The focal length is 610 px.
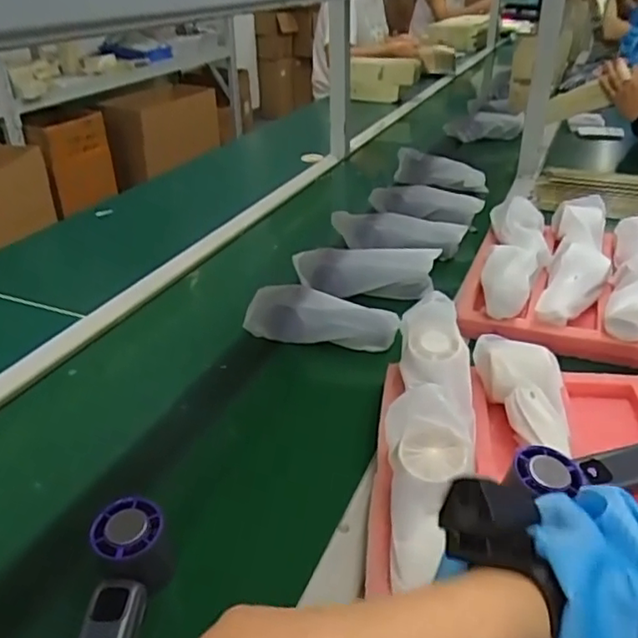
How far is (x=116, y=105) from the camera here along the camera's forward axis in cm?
243.2

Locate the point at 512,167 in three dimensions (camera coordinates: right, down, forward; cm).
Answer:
(46.6, -36.5, 146.0)

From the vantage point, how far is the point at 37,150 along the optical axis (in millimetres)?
2255

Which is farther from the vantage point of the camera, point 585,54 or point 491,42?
point 491,42

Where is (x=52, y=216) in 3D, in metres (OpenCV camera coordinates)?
(-1.090, -0.418, 2.473)

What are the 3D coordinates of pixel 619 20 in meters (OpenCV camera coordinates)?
(0.898, -0.893, 1.812)

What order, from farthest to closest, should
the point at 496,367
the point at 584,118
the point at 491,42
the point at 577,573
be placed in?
the point at 491,42
the point at 584,118
the point at 496,367
the point at 577,573

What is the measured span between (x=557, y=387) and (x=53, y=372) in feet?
1.76

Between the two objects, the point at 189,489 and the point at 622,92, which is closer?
the point at 189,489

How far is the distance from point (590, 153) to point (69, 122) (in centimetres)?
177.8

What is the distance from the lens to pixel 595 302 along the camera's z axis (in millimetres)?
768

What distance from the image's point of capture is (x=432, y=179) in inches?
45.63

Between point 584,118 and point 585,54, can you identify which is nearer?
point 584,118

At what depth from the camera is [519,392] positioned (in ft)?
1.82

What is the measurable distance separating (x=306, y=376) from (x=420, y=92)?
1.30m

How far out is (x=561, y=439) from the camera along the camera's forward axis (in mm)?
530

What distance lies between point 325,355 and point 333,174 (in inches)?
24.26

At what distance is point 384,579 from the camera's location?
0.43 m

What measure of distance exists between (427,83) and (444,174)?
79.8cm

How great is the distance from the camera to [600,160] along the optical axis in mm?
1453

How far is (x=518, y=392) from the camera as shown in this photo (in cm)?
55.7

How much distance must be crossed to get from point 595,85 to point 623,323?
2.643 feet

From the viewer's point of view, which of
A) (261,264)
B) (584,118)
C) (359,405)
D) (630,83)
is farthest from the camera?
(584,118)
